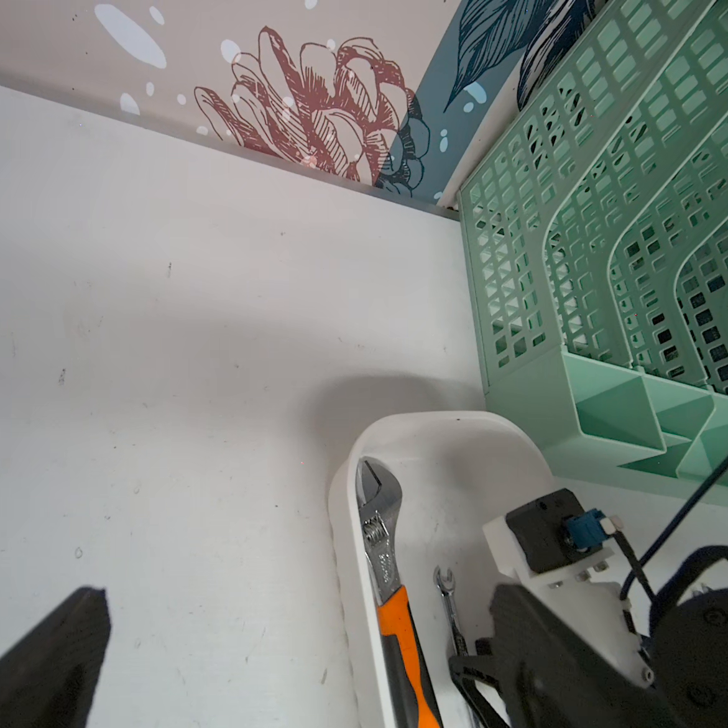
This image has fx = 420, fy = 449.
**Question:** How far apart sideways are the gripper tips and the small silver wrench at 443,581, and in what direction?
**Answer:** 106 millimeters right

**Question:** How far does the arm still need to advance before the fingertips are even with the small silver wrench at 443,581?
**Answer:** Approximately 149 millimeters

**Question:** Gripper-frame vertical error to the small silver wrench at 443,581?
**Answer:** 190 millimeters down

